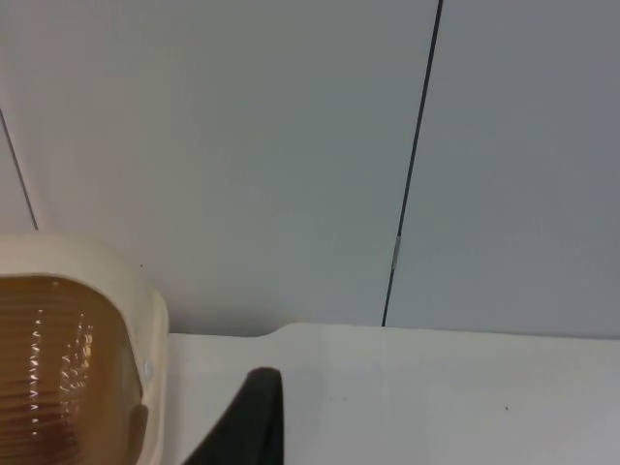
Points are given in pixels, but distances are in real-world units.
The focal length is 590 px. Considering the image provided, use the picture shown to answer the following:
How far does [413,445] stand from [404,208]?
0.250 m

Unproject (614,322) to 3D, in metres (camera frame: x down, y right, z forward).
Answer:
(0.090, 0.379, 0.740)

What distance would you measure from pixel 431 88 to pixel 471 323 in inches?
13.06

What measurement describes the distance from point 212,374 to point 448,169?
351 mm

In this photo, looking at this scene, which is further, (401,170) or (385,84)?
(401,170)

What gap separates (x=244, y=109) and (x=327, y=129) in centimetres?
8.1

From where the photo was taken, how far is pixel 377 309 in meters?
0.737

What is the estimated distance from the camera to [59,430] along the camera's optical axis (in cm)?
40.5

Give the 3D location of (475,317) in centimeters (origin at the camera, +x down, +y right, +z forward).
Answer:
(8.5, 20.8, 74.1)

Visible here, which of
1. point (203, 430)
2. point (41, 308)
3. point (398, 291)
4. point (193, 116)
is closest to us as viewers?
point (41, 308)

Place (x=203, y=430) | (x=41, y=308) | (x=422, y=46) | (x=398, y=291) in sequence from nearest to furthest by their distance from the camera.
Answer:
(x=41, y=308) < (x=422, y=46) < (x=203, y=430) < (x=398, y=291)

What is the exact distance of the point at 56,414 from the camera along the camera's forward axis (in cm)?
40.7

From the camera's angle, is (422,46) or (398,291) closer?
(422,46)

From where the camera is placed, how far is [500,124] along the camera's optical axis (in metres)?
0.562

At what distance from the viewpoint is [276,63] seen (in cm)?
52.7

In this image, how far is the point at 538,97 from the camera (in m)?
0.543

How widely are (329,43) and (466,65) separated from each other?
122 millimetres

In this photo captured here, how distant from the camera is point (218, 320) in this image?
757 mm

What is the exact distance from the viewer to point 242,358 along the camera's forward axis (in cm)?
70.7

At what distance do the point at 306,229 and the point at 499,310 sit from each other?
0.269 m

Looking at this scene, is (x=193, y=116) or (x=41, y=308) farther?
(x=193, y=116)

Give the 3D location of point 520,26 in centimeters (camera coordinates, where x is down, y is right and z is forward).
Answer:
(-18.8, 17.8, 50.0)

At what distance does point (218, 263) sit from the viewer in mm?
693
